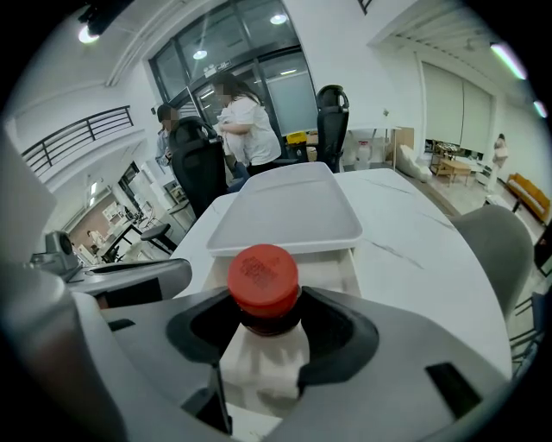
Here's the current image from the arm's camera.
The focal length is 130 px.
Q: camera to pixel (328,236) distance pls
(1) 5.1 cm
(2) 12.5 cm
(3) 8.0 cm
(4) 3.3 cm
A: 2
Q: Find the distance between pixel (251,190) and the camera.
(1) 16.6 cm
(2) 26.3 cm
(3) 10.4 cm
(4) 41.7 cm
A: 2
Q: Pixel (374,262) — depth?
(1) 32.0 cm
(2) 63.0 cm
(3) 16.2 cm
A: 3
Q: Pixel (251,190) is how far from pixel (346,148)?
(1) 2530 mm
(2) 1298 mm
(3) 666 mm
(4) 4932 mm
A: 1
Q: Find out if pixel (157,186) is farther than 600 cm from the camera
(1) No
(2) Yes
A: 1
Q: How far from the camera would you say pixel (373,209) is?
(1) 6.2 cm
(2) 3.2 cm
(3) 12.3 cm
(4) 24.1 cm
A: 4
